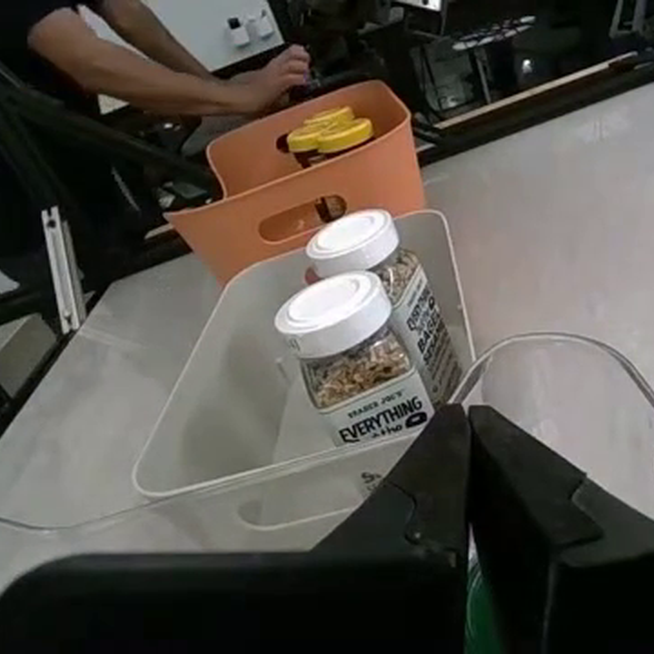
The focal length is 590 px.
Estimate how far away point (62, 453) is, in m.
0.416
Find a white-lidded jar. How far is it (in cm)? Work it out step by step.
Pixel: (362, 378)
Edge pixels: (306, 381), (400, 342)
Apparent size = √((400 − 306)² + (381 − 342)²) = 102 px
Actual size ≈ 3.8 cm
Distance from the camera = focal length × actual size / apparent size = 590 × 3.8 / 102 = 22.0 cm
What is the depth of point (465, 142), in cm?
66.6
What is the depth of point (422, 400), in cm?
23.1
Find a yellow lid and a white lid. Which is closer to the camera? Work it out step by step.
Yellow lid: at (335, 135), depth ≈ 49.6 cm
White lid: at (335, 315), depth ≈ 20.6 cm
Compare the depths: 20.6 < 49.6
Closer to the camera: white lid
